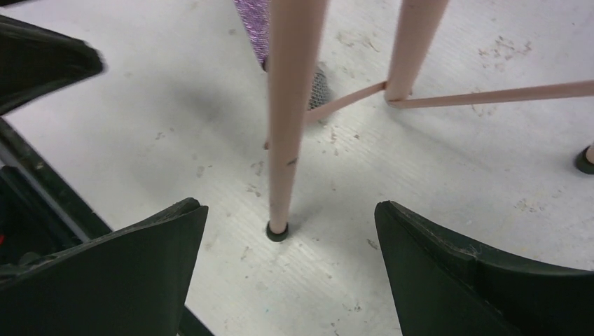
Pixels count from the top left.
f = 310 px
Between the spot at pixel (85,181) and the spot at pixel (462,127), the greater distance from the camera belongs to the spot at pixel (85,181).
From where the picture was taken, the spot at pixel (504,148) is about nine inches away.
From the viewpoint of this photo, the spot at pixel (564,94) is nine inches away.
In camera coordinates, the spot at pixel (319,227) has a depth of ten inches.
